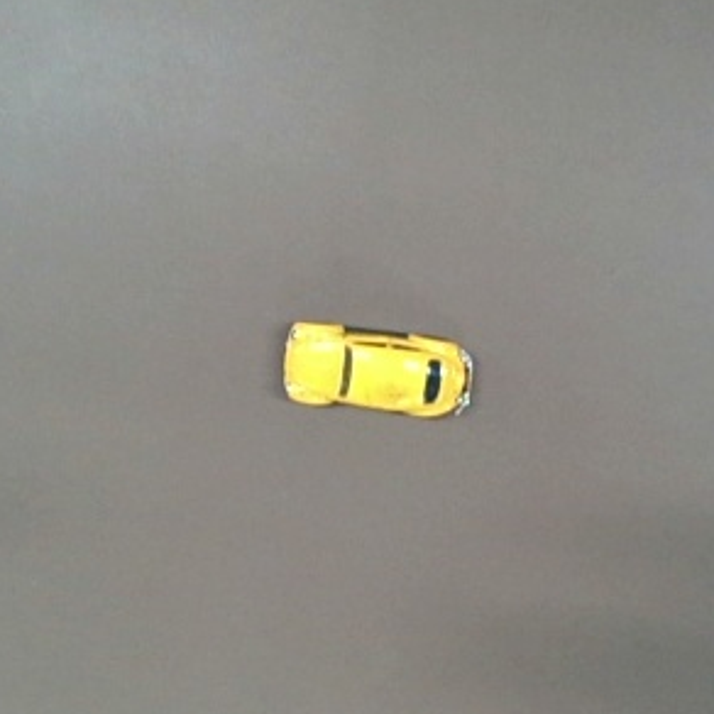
est. length of the yellow beetle car located at 409,375 (centimetres)	11
the yellow beetle car located at 409,375 camera depth (centimetres)	54
breadth of the yellow beetle car located at 409,375 (centimetres)	4
